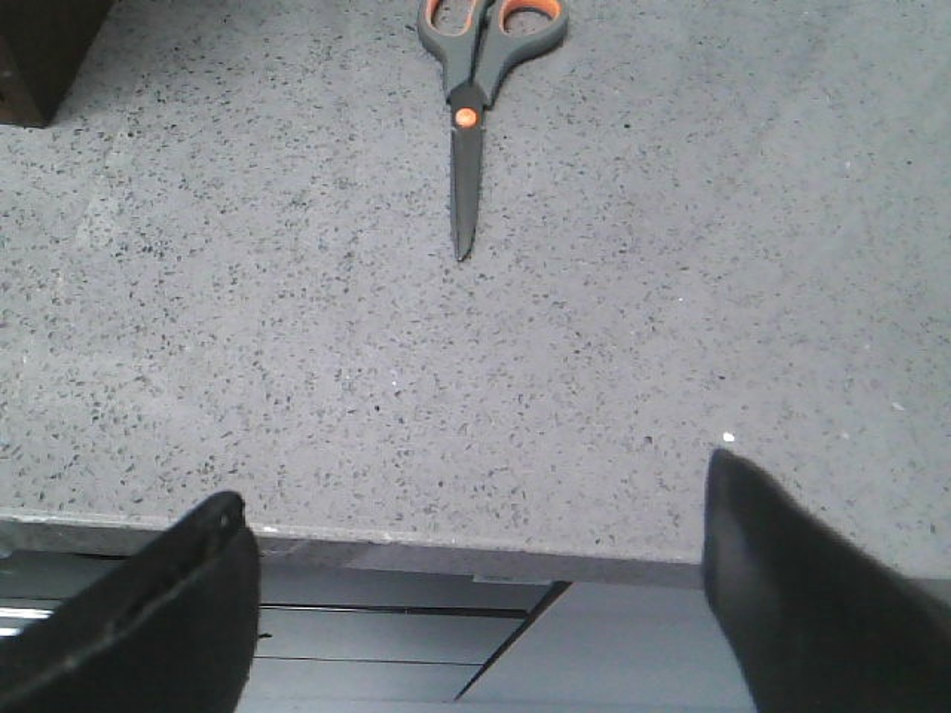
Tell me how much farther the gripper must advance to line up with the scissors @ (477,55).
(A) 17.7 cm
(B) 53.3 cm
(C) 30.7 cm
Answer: C
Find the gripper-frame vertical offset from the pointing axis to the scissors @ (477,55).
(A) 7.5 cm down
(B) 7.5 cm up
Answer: B
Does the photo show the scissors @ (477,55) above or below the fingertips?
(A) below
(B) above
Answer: B
